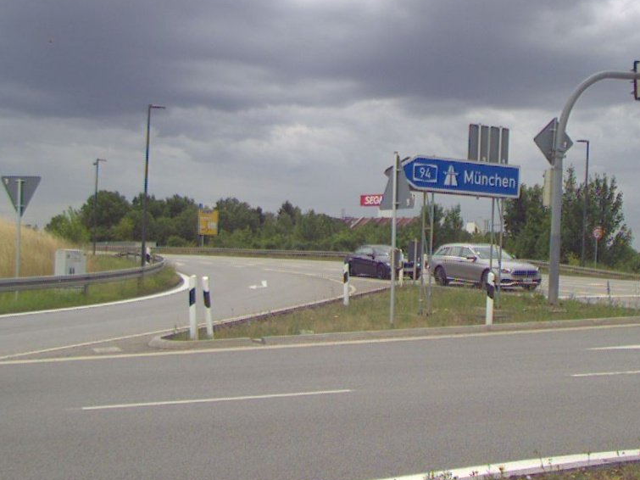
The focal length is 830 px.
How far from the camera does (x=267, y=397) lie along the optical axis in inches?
324

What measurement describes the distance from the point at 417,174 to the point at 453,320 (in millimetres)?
4766

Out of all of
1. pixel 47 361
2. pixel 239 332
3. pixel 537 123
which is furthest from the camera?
pixel 537 123

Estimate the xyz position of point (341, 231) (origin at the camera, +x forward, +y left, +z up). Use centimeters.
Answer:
(7717, -202, 80)

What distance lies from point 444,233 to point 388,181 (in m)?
50.6

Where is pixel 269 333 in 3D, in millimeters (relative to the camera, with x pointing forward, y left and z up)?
(13453, 794, -1459)

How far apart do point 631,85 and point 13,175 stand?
16471 mm

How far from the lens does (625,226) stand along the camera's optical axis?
50.1 meters

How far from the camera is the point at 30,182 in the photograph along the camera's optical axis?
21909 mm

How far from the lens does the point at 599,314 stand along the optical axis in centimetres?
1708

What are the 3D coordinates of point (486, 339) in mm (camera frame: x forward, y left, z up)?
(13378, -2684, -1542)

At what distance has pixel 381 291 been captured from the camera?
70.2 feet

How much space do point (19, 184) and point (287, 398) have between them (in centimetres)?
1590

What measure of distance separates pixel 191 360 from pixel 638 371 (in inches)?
222

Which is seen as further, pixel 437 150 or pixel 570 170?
pixel 570 170

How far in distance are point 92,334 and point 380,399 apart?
685 centimetres

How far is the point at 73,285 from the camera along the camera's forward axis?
23202 millimetres

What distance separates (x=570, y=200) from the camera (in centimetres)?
5106

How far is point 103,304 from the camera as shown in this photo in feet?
65.3

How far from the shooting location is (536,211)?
2225 inches

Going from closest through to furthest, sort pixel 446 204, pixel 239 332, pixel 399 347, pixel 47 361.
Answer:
pixel 47 361 < pixel 399 347 < pixel 239 332 < pixel 446 204

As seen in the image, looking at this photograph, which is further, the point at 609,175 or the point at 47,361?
the point at 609,175

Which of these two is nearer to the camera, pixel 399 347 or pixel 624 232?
pixel 399 347
